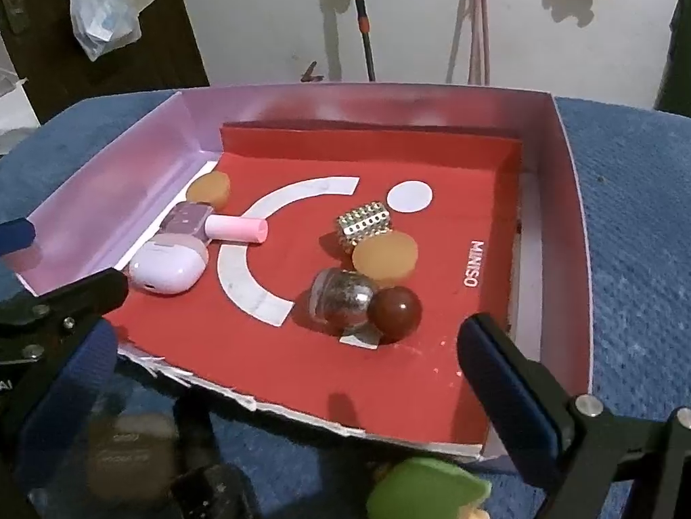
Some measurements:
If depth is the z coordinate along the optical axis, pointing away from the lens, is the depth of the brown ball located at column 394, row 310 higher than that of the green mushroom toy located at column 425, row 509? yes
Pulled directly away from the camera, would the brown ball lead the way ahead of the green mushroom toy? yes
